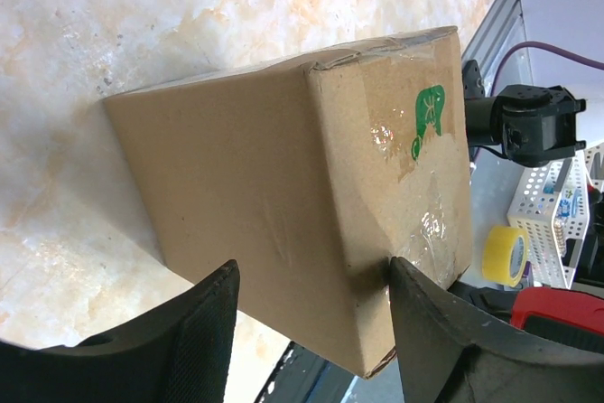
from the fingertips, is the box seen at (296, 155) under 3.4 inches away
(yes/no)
yes
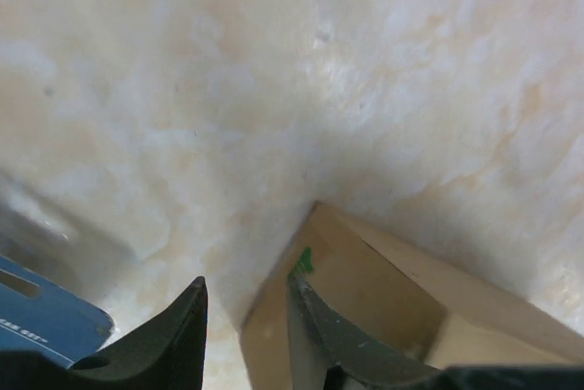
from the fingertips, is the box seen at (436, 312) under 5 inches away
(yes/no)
yes
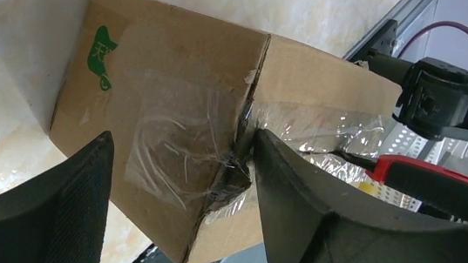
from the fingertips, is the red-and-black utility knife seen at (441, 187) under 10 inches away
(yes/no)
yes
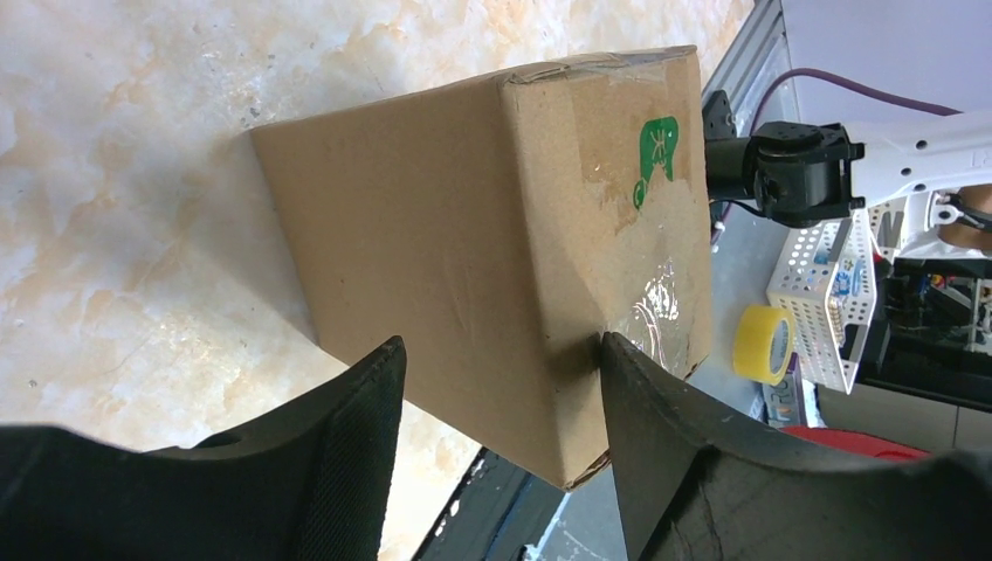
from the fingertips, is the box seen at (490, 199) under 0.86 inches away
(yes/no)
no
